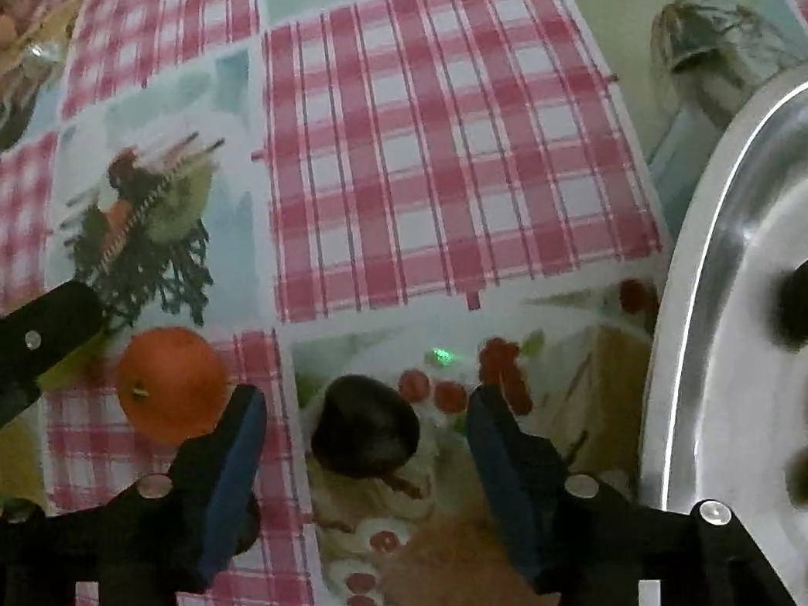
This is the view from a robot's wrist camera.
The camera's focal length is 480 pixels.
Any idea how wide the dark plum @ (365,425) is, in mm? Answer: 27
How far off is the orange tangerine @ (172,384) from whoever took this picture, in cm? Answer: 12.8
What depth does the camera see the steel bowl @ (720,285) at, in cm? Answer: 11.0
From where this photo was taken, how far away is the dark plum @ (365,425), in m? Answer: 0.118
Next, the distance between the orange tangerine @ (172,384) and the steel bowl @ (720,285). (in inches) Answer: 6.5
